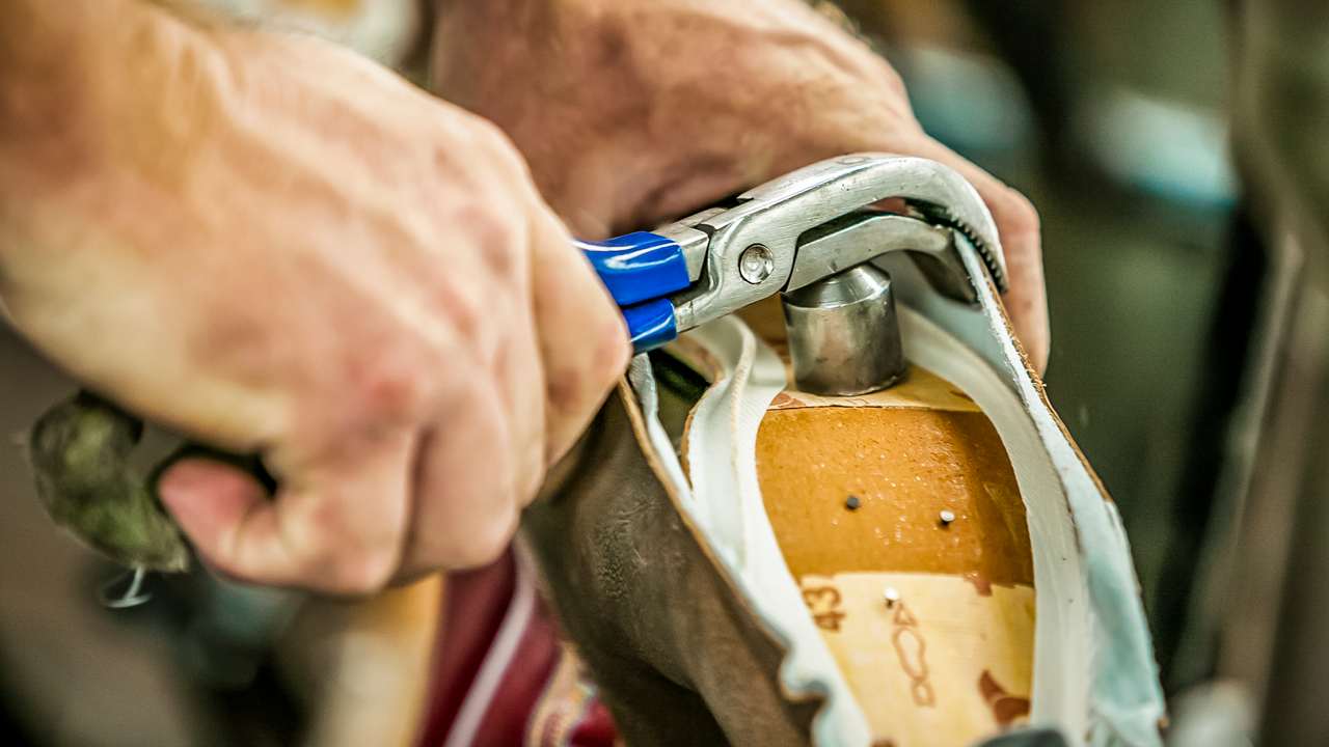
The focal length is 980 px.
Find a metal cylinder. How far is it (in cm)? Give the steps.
Pixel: (844, 334)
Endpoints: (840, 395), (850, 268)
Size in the image = sqrt((850 - 840)^2 + (395 - 268)^2) = 127 px
Actual size ≈ 3.1 cm
Distance from the camera = focal length * actual size / size in the image = 980 * 3.1 / 127 = 23.9 cm
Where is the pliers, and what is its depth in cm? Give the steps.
Pixel: (795, 241)
Endpoints: (603, 280), (982, 201)
Size in the image = sqrt((982 - 603)^2 + (280 - 201)^2) = 387 px
Actual size ≈ 8.8 cm
Distance from the camera = focal length * actual size / size in the image = 980 * 8.8 / 387 = 22.3 cm
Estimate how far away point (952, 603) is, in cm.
19.1
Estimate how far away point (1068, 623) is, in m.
0.183
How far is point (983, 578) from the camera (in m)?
0.195
